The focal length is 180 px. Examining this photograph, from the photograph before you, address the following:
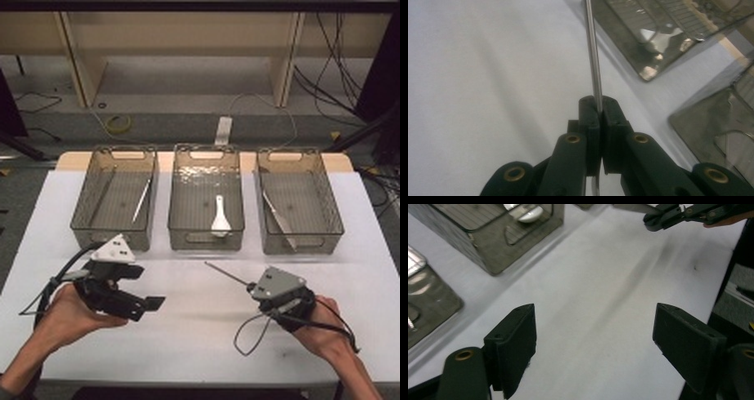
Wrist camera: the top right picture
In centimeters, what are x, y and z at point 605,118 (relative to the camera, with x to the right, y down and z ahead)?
(1.1, 0.9, 8.0)

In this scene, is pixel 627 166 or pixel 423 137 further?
pixel 423 137

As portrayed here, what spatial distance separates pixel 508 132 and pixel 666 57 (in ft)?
0.556

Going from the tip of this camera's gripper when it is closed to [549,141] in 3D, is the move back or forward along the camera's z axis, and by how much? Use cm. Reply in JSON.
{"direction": "forward", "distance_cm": 4.2}

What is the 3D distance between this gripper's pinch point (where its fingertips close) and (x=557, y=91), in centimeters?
7.5

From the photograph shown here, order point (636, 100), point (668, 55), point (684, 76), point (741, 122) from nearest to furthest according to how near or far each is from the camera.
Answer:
point (741, 122), point (668, 55), point (636, 100), point (684, 76)

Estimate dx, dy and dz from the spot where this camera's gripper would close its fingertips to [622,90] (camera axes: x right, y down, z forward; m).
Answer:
(0.040, -0.015, 0.094)

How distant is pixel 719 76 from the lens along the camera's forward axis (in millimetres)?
281

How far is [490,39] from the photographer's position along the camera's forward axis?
18.0 centimetres

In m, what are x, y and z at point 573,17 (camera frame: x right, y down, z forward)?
(-0.009, -0.107, 0.235)

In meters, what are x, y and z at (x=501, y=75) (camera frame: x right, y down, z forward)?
(-0.075, -0.021, 0.167)

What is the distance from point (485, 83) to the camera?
0.521 ft

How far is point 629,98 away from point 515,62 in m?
0.130

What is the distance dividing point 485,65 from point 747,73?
244 millimetres

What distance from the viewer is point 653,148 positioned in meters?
0.063

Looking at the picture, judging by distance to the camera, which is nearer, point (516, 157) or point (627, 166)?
point (627, 166)

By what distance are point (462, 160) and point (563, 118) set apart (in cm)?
8.5

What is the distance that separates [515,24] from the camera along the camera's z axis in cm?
19.9

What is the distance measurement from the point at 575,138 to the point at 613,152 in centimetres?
1.8

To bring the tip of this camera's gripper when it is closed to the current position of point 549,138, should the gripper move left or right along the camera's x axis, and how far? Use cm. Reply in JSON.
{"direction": "left", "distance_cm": 3.6}

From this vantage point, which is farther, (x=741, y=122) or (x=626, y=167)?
(x=741, y=122)

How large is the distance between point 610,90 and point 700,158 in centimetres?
12.2

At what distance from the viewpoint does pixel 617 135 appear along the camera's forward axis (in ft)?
0.243

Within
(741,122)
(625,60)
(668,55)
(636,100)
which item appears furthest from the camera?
(625,60)

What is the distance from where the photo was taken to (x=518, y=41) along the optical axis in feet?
0.622

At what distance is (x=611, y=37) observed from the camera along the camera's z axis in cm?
23.2

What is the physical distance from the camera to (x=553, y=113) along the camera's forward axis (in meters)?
0.167
